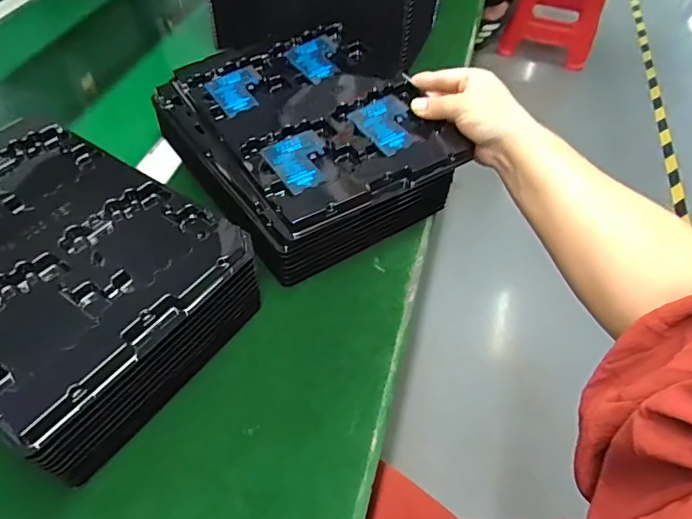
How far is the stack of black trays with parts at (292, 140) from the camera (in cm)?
49.4
